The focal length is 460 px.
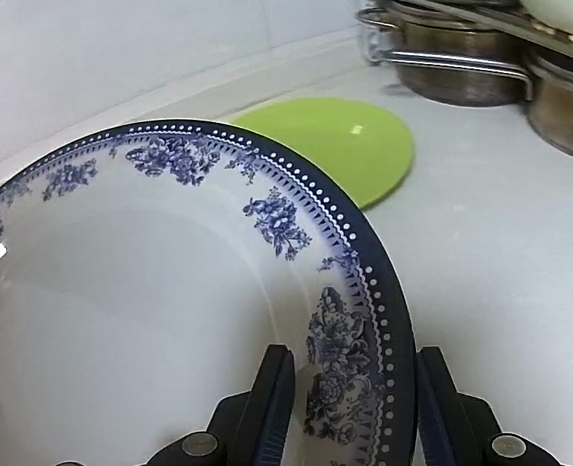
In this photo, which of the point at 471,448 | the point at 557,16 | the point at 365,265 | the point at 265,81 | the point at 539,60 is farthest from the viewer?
the point at 265,81

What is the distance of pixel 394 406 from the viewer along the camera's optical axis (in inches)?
3.92

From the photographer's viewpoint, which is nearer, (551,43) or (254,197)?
(254,197)

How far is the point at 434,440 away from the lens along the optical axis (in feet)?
0.275

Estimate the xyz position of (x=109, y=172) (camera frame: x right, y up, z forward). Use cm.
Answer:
(-7.5, 2.5, 18.3)

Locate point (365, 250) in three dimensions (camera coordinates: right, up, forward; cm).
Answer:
(2.2, -0.5, 12.7)

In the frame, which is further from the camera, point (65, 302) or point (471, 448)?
point (65, 302)

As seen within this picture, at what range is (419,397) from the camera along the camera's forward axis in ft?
0.328

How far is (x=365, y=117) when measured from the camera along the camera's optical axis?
0.452 meters

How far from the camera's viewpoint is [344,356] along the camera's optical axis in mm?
114

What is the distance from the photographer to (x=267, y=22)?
0.511 m

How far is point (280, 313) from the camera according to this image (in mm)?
133

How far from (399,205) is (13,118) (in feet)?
1.380

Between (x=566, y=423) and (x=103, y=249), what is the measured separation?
24.6cm

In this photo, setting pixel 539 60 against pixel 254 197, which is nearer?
pixel 254 197

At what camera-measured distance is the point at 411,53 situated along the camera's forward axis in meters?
0.438

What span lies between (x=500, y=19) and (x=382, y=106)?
0.175 metres

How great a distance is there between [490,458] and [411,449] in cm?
2.9

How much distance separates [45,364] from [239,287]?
0.089 meters

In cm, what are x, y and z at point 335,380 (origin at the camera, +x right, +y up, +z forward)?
(1.2, -3.7, 11.2)

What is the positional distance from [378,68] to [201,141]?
47.7cm

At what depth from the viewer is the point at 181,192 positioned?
0.171 m

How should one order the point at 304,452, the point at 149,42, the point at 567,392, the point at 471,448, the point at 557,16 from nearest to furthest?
1. the point at 471,448
2. the point at 304,452
3. the point at 567,392
4. the point at 557,16
5. the point at 149,42
